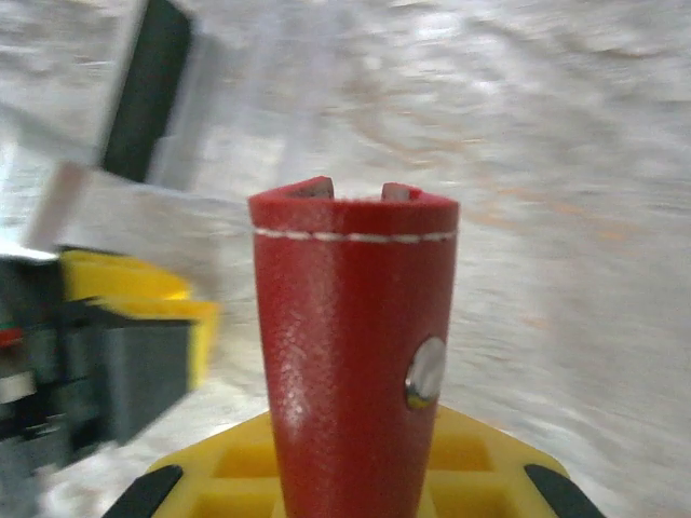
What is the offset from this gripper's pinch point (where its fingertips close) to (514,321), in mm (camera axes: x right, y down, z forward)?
(72, -8, 91)

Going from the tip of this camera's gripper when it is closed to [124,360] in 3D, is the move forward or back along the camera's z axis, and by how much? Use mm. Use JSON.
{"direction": "forward", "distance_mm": 64}

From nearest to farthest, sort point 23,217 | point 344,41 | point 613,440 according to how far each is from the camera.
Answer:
1. point 23,217
2. point 613,440
3. point 344,41

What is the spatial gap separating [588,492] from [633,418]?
35 millimetres

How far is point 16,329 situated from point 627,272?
0.229 meters

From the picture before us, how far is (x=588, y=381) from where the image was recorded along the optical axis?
0.174 meters

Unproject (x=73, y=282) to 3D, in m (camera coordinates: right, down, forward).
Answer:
(-0.122, 0.010, 0.187)

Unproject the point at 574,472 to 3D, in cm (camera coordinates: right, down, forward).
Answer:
(9.4, 8.8, 17.2)

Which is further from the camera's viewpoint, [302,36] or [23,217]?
[302,36]

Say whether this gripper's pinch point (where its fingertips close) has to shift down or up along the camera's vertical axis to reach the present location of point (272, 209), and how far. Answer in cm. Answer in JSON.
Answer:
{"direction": "up", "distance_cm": 4.1}

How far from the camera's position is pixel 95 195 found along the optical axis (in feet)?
0.844

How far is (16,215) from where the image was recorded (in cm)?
13.2

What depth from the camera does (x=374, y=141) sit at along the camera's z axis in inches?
8.29

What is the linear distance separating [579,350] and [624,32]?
14.0 centimetres

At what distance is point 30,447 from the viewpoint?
13.5cm

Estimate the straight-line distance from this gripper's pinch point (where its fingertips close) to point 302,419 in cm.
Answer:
5.0

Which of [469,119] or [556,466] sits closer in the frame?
[556,466]

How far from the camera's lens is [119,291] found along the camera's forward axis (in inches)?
8.03

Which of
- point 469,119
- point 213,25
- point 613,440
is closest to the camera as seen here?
point 613,440

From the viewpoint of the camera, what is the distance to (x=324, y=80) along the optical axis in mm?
222

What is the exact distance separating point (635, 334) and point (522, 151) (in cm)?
9.0

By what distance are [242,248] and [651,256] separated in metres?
0.189

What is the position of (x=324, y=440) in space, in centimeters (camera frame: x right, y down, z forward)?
(-0.2, 2.0, 4.6)

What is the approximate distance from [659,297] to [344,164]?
0.490ft

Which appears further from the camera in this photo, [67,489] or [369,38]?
[67,489]

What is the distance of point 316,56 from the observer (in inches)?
8.85

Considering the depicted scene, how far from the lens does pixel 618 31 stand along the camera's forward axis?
7.26 inches
